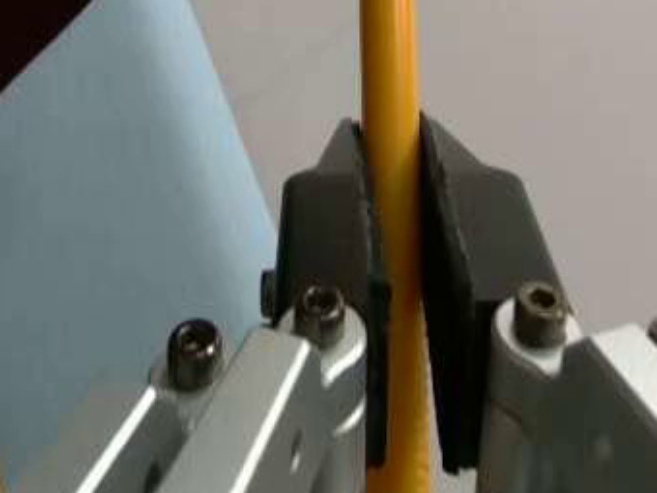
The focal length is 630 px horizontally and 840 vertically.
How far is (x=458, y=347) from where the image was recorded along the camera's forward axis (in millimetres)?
95

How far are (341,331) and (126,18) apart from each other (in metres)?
0.521

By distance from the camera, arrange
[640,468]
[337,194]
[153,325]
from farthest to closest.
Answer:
[153,325] → [337,194] → [640,468]

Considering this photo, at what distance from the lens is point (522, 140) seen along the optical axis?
22.80 inches

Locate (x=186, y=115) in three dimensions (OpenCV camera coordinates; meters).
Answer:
(-0.122, -0.085, 0.536)

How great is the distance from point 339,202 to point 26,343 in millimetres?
453

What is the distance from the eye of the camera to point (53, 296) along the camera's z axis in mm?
495

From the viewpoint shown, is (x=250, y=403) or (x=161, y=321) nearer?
(x=250, y=403)

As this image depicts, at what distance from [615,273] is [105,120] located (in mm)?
456

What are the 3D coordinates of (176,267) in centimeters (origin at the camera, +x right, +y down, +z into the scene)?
(-11.9, 1.2, 49.8)

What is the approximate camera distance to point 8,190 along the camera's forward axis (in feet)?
1.683

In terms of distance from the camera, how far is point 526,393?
0.273 ft

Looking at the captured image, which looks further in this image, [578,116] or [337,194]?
[578,116]

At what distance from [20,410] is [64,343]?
0.048m

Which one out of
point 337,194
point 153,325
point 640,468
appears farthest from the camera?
point 153,325

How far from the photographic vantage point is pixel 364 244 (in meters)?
0.097

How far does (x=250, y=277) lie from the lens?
517 millimetres

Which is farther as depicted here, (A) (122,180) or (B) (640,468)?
(A) (122,180)

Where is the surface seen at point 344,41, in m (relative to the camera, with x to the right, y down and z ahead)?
(0.017, -0.157, 0.631)

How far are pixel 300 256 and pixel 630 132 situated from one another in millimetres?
550

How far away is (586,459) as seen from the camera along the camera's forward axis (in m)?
0.076

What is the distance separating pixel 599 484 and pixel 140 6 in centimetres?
55.1

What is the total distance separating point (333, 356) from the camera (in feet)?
0.272
